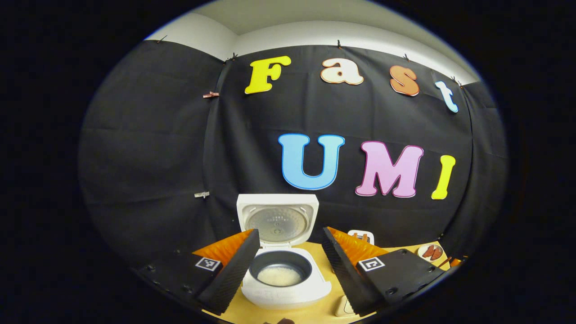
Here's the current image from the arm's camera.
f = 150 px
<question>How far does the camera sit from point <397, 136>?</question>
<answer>Point <397, 136> sits about 531 mm away.</answer>
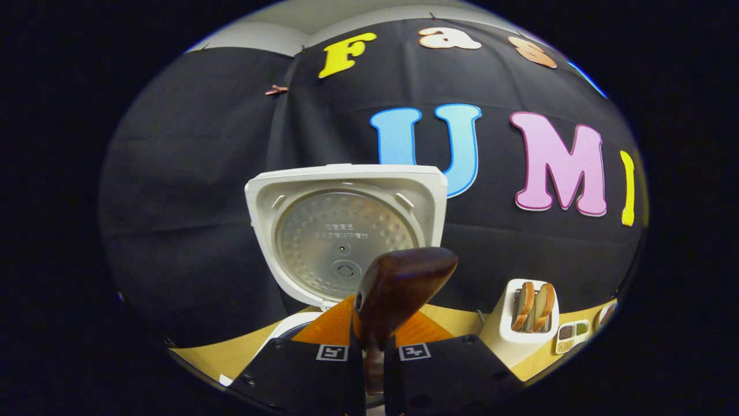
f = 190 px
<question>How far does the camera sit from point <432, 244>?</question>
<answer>Point <432, 244> sits about 199 mm away.</answer>
